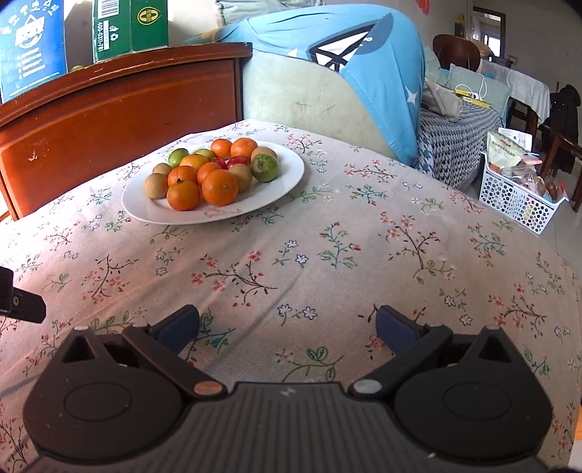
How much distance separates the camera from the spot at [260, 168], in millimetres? That's 254 millimetres.
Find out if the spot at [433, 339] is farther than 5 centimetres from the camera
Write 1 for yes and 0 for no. 1
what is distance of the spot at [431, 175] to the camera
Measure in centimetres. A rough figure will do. 38 centimetres from the camera.
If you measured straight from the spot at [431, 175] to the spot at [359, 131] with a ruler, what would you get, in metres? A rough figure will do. roughly 0.15 metres
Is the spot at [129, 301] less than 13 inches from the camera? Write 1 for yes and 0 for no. 1
